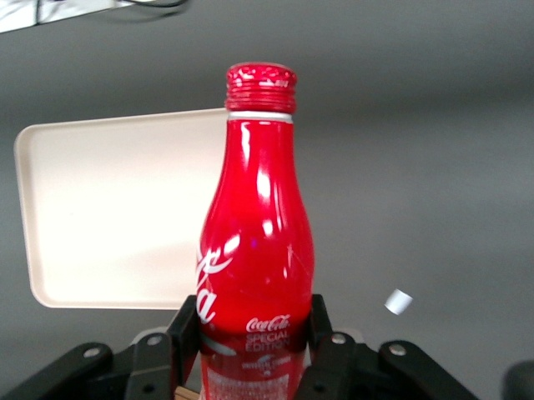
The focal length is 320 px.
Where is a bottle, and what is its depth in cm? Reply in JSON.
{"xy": [254, 267], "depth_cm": 11.7}
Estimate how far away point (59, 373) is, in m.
0.090
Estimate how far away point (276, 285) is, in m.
0.119
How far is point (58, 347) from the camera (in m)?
0.474
